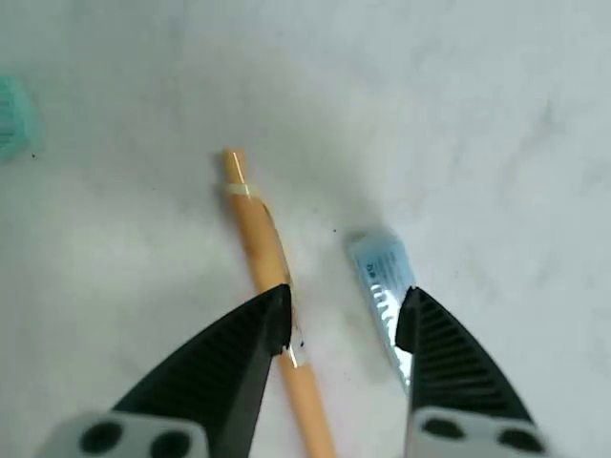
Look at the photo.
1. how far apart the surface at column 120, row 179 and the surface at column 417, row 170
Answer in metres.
0.108 m
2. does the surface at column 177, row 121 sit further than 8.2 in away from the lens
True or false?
false
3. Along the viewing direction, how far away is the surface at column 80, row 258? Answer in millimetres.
159 mm
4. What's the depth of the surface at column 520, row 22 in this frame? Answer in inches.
5.9 in
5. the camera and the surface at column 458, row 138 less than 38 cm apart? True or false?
true
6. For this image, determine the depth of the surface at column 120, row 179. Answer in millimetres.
156 mm
